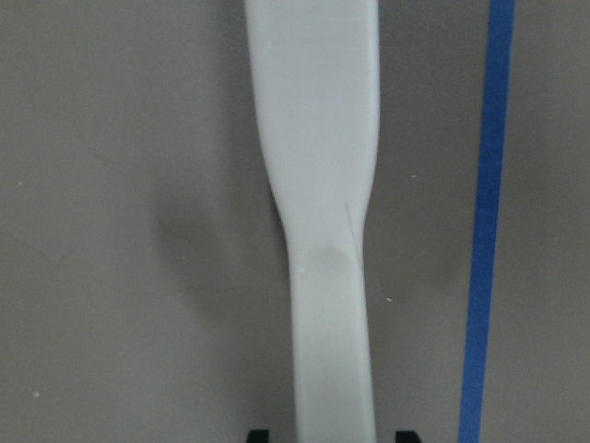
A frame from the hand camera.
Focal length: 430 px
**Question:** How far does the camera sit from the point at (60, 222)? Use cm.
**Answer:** Roughly 19.2 centimetres.

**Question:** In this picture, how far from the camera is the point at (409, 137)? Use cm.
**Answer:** Roughly 18.1 centimetres.

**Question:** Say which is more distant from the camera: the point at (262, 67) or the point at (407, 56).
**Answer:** The point at (407, 56).

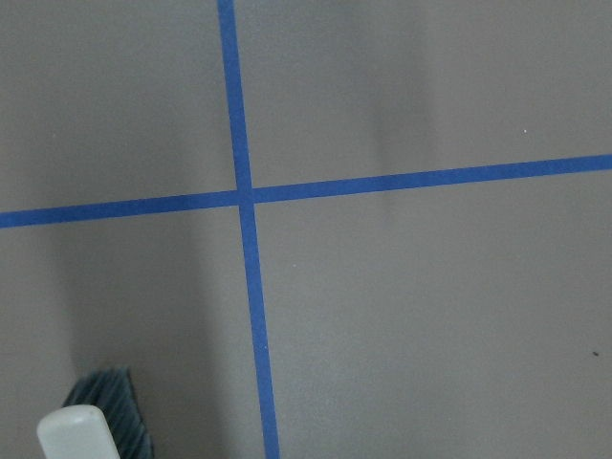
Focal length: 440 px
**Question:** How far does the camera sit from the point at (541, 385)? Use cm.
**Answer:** Roughly 31.3 centimetres.

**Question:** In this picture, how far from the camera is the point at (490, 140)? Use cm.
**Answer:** Roughly 29.2 centimetres.

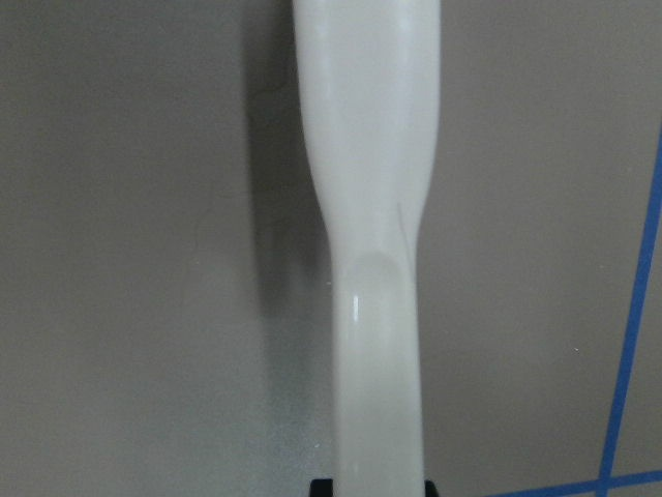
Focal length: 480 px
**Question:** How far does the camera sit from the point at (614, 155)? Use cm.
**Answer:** Roughly 28.6 centimetres.

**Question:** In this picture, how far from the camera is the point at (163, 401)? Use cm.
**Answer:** Roughly 26.7 centimetres.

